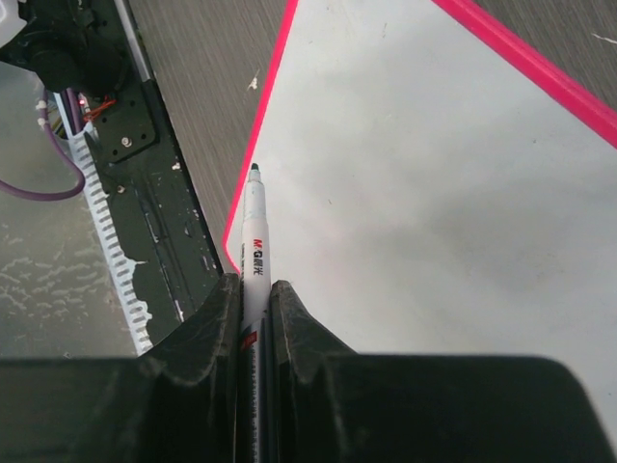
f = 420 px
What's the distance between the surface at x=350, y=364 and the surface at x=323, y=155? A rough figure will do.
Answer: 21 cm or so.
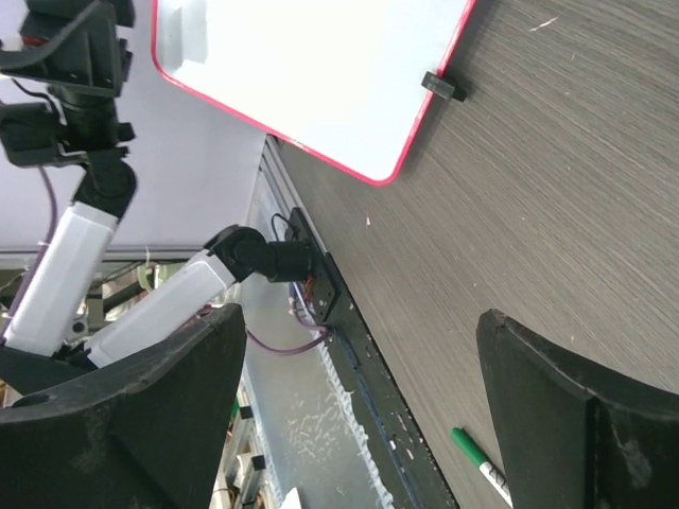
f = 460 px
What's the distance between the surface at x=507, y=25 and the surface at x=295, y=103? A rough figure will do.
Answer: 22 cm or so.
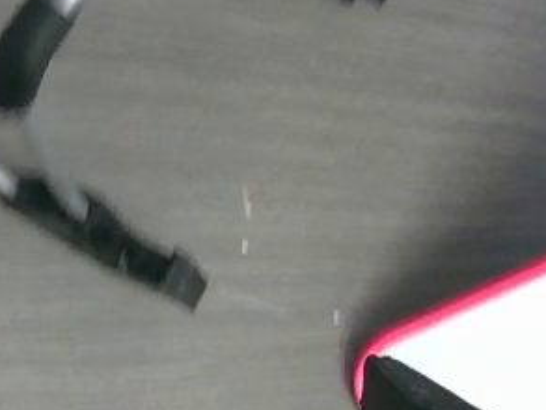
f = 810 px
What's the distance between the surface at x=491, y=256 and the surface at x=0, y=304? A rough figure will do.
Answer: 23 cm or so.
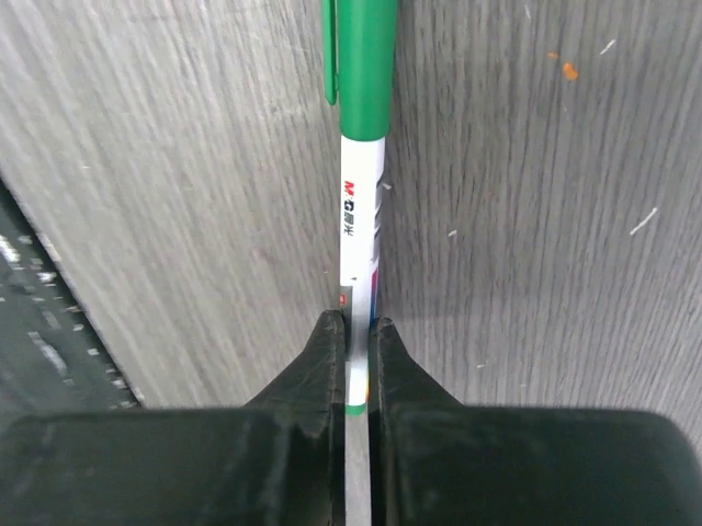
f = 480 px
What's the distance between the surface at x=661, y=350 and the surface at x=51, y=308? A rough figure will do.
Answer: 21 cm or so.
